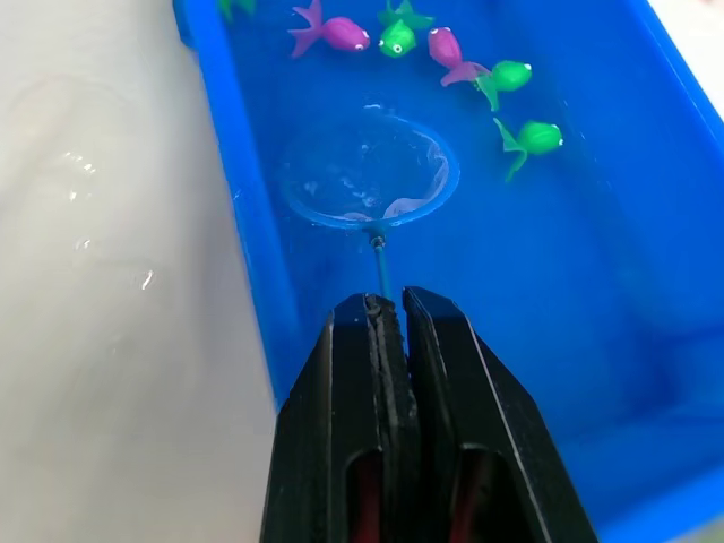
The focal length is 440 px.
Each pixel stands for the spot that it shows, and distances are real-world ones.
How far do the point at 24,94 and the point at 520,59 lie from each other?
0.235m

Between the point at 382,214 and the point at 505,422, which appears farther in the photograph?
the point at 382,214

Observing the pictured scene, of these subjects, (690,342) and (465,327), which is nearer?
(465,327)

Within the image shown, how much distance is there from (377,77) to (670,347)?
17.5 cm

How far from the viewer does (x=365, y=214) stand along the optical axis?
17.0 centimetres

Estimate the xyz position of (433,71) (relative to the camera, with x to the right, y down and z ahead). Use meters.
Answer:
(0.034, -0.096, 0.216)

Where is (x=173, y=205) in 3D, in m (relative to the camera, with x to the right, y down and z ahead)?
(-0.081, -0.027, 0.189)

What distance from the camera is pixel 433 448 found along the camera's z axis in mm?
62

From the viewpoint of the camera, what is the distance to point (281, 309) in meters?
0.113

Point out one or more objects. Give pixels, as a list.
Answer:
- net [369, 169]

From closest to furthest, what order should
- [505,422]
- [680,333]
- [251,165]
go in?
[505,422] → [251,165] → [680,333]

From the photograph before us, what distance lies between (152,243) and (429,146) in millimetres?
120

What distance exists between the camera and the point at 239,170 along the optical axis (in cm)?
13.1

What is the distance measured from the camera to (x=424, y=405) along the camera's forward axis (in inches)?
2.61

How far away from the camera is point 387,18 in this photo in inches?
8.54

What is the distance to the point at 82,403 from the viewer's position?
157 mm

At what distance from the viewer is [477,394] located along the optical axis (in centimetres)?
6.2

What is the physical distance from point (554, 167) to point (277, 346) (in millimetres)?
164
